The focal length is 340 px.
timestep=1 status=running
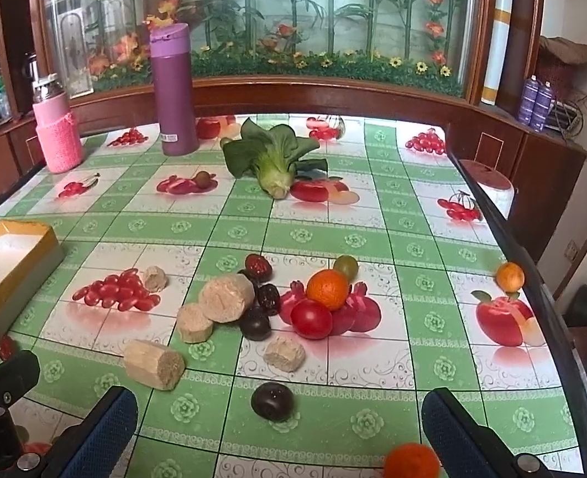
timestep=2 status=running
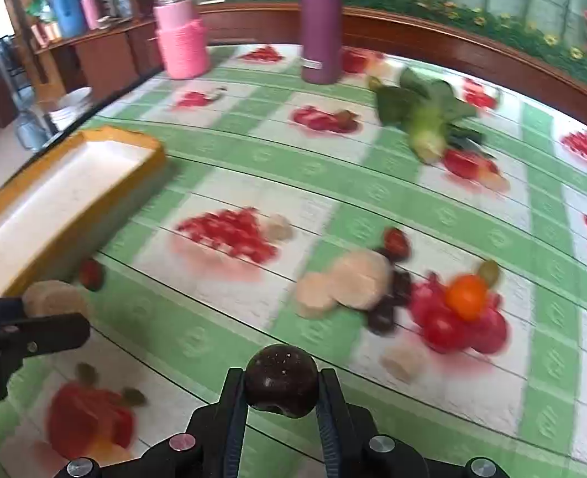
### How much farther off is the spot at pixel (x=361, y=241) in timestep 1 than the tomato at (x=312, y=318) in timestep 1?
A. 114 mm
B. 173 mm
A

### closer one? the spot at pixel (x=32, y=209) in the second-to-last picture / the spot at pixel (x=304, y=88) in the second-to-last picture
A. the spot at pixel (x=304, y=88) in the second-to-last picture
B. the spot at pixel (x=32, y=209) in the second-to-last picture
B

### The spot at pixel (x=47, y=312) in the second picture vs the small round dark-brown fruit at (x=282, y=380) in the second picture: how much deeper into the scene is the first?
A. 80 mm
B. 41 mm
B

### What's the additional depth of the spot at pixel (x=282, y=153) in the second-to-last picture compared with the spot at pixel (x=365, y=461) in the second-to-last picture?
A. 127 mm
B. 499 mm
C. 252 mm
C

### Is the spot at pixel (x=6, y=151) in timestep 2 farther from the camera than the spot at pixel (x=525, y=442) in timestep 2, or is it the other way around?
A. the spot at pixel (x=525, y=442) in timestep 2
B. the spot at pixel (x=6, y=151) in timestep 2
B

